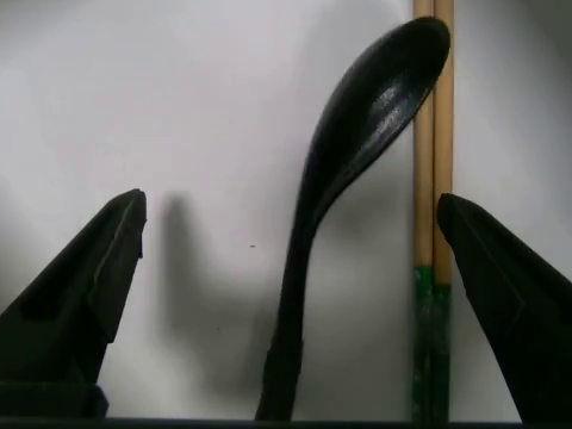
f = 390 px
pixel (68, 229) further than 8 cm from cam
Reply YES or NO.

YES

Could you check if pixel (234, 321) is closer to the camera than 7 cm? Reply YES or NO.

NO

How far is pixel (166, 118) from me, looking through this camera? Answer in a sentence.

The camera is 16.0 cm from pixel (166, 118).

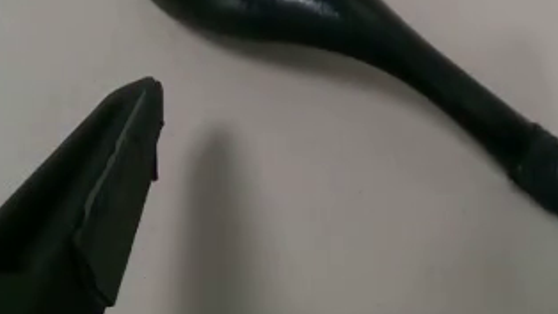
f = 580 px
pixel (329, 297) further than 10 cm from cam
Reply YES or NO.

YES

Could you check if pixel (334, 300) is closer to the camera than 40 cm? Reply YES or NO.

YES

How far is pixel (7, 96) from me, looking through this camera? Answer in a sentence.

The camera is 17.6 cm from pixel (7, 96).

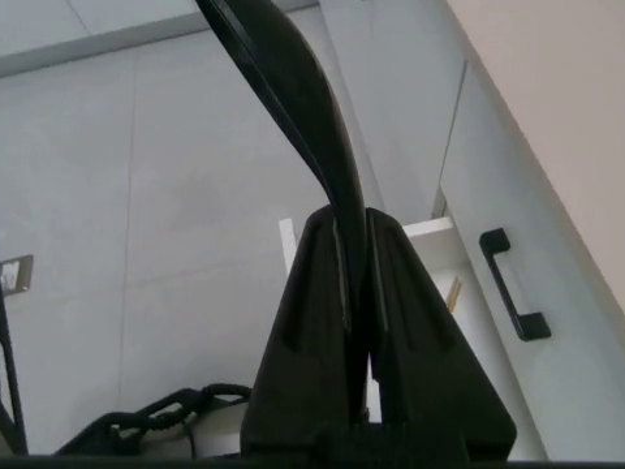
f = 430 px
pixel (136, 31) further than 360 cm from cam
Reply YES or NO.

NO

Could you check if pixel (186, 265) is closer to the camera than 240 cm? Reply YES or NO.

YES

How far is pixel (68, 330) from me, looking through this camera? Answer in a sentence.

The camera is 119.5 cm from pixel (68, 330).

